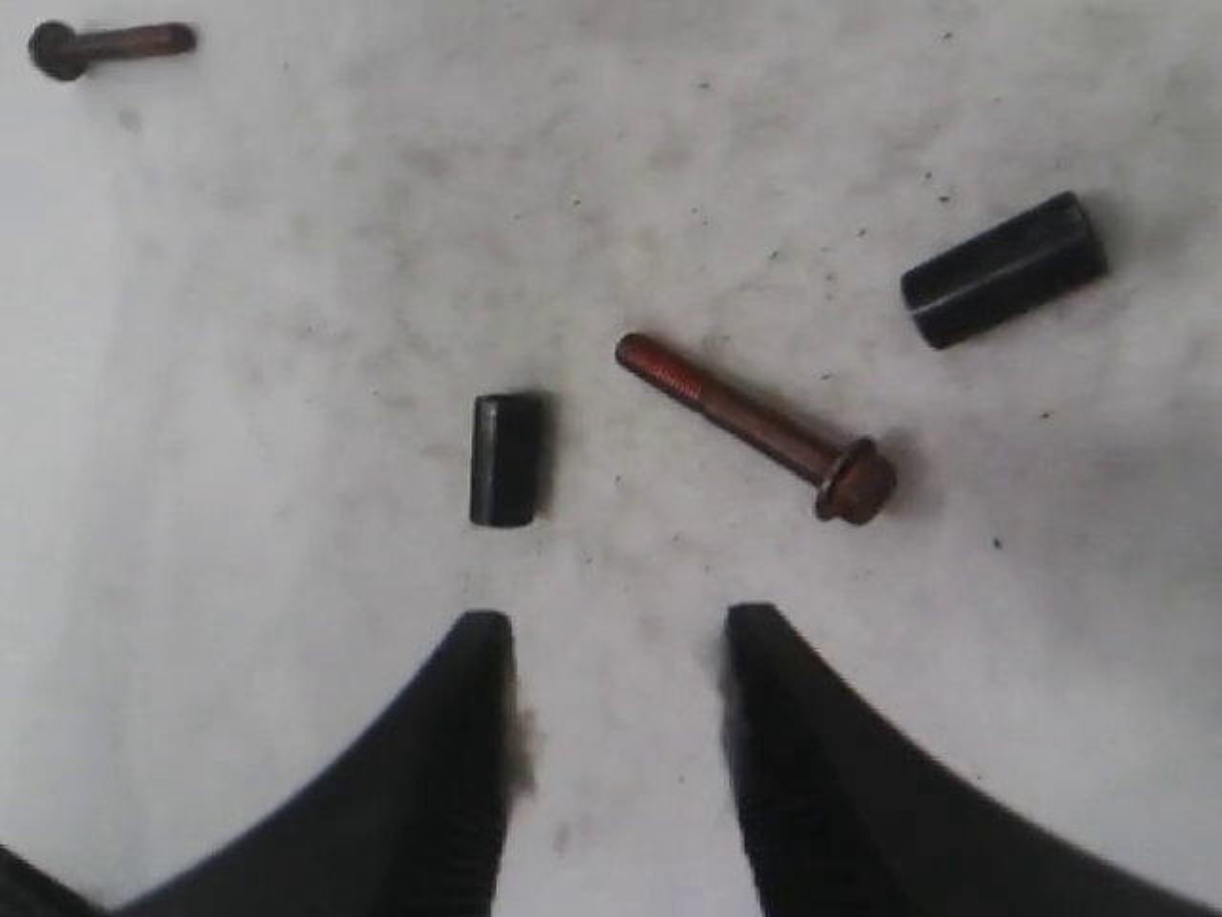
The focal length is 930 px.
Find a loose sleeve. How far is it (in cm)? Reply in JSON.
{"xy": [503, 461], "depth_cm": 24.9}
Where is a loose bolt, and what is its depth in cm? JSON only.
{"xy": [755, 425], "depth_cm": 21.4}
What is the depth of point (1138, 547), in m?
0.185
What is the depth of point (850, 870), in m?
0.067
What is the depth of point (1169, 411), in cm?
18.0
